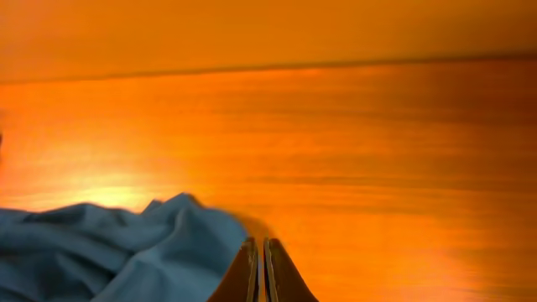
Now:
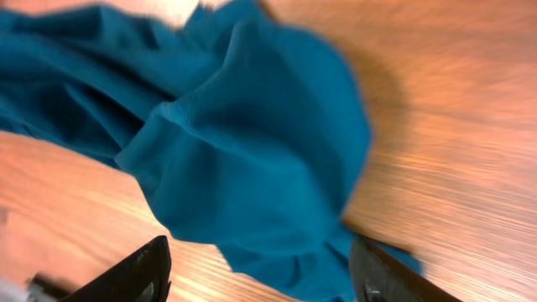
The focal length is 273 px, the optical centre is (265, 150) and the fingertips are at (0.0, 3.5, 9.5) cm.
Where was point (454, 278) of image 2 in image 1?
out of view
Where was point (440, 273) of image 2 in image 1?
out of view
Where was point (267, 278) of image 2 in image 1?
out of view
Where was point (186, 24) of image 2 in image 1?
[145, 210]
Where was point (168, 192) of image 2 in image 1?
out of view
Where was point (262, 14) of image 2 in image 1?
[191, 203]
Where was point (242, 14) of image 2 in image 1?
[180, 204]
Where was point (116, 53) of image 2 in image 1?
[97, 230]
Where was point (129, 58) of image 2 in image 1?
[107, 233]
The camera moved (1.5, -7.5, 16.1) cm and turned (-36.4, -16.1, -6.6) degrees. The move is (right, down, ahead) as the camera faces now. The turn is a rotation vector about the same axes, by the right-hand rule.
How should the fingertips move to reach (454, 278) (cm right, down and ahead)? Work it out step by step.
Match in image 1: out of view, so can't triangulate
Estimated depth ≈ 25.5 cm
Right of the camera ≈ 17.9 cm
Down from the camera ≈ 12.2 cm
From the fingertips = (right, down, depth) - fingertips = (17.9, 12.2, 25.5) - (0.0, 3.5, 9.5) = (17.9, 8.7, 16.0) cm
If I closed now, would that point be between the fingertips? no
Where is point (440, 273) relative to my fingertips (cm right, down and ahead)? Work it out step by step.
Match in image 1: out of view, so can't triangulate
Estimated depth ≈ 25.8 cm
Right of the camera ≈ 16.7 cm
Down from the camera ≈ 11.7 cm
From the fingertips = (right, down, depth) - fingertips = (16.7, 11.7, 25.8) - (0.0, 3.5, 9.5) = (16.7, 8.2, 16.3) cm
If I closed now, would that point be between the fingertips? no
